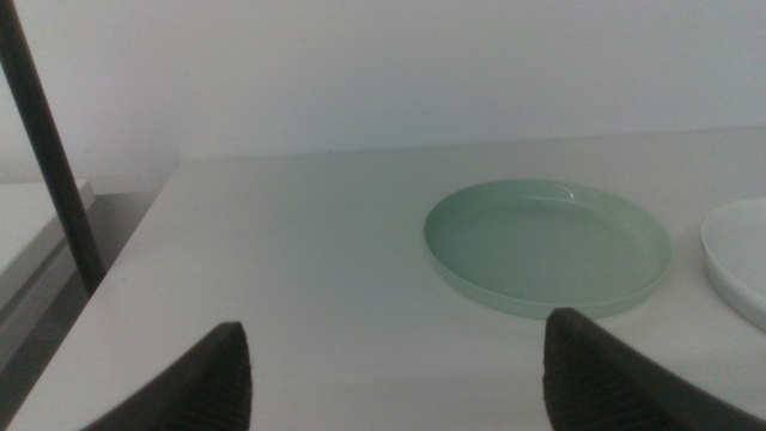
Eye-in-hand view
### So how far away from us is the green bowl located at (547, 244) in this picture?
43.6 centimetres.

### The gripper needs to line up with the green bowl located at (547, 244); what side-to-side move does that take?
Estimate: 12.8 centimetres to the right.

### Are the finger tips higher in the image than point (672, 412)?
Yes.

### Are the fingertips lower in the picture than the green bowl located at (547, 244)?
Yes.

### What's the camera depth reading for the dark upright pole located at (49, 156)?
37.2 centimetres or so.

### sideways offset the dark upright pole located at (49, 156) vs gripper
Roughly 23.1 centimetres to the left for the dark upright pole located at (49, 156).

